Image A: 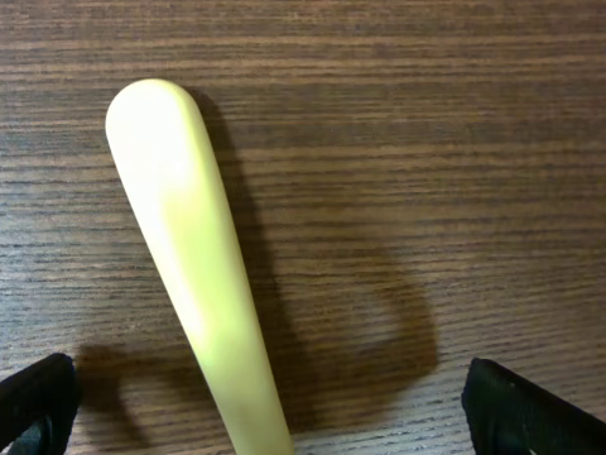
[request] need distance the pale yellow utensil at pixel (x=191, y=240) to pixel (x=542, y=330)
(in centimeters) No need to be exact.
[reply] 10 centimeters
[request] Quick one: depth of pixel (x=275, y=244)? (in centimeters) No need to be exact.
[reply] 10 centimeters
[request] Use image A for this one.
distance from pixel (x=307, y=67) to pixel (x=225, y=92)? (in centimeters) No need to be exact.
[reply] 2 centimeters
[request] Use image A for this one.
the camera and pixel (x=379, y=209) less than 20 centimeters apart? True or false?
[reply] true
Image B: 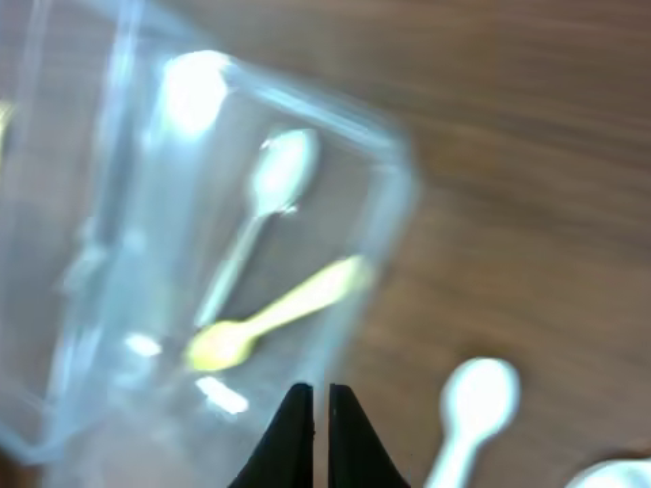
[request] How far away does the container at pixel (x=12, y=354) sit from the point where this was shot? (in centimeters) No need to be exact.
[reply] 44 centimeters
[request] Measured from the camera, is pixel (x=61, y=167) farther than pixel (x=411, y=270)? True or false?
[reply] true
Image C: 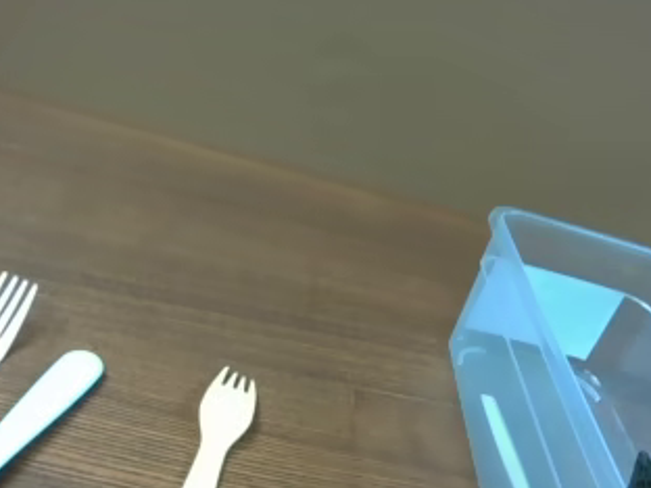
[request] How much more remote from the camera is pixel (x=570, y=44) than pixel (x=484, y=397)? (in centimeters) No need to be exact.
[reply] 19 centimeters
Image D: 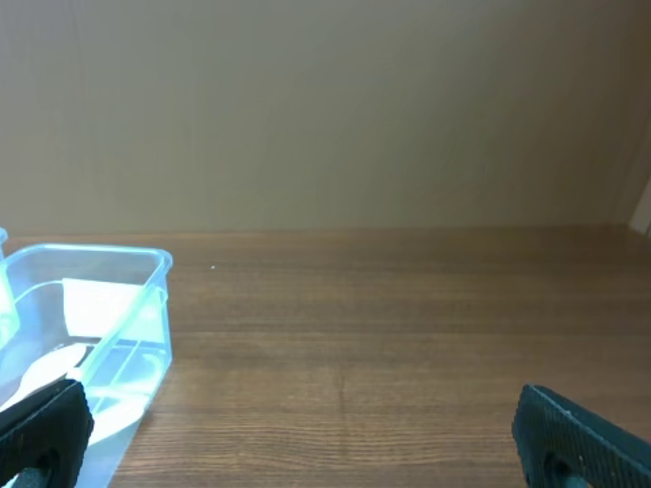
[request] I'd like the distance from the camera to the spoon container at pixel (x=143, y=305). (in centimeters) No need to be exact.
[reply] 30 centimeters
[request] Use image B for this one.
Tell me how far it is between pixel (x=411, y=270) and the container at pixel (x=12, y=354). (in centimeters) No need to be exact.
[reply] 41 centimeters
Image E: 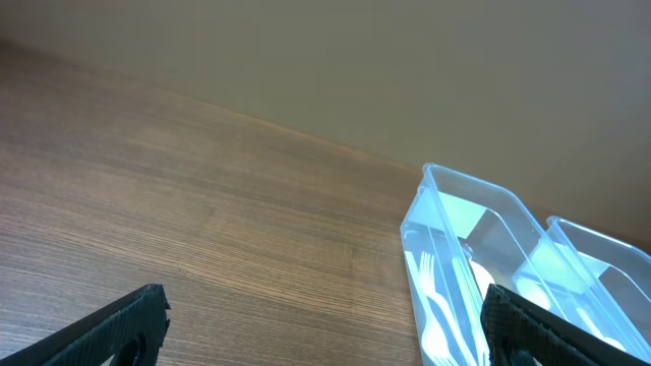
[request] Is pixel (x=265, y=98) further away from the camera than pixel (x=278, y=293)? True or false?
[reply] true
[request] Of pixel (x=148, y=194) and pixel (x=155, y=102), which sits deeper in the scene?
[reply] pixel (x=155, y=102)
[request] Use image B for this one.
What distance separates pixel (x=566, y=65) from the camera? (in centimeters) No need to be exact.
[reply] 25 centimeters
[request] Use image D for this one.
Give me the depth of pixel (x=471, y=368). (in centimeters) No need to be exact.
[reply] 38 centimeters
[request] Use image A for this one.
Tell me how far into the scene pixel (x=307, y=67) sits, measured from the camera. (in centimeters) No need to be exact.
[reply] 11 centimeters
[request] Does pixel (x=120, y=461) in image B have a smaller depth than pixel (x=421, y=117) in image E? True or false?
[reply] true
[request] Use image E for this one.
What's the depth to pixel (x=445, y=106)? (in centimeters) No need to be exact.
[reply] 59 centimeters
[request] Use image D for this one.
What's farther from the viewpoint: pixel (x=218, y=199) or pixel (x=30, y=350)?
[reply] pixel (x=218, y=199)
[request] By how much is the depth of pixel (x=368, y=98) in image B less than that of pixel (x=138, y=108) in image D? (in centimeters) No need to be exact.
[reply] 25 centimeters
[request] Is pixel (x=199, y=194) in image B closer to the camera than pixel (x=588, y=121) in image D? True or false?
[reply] true
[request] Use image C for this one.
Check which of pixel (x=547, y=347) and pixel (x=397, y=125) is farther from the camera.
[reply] pixel (x=397, y=125)
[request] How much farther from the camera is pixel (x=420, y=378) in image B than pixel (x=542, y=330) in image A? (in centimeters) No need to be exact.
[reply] 17 centimeters
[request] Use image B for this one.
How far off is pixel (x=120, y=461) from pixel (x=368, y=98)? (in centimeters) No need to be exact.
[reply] 38 centimeters
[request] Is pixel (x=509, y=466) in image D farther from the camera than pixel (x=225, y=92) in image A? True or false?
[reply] true
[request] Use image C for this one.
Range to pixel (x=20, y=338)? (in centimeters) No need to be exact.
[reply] 34 centimeters
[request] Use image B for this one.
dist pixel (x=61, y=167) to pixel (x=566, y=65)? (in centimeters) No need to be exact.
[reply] 41 centimeters
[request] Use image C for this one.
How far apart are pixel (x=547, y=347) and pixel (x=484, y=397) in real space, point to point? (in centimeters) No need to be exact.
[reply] 8 centimeters
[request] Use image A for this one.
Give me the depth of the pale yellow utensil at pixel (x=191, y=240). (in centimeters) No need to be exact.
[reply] 9 centimeters
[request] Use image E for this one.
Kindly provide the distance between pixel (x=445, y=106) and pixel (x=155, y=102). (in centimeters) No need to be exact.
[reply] 49 centimeters
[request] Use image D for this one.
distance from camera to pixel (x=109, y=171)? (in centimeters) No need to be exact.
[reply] 57 centimeters
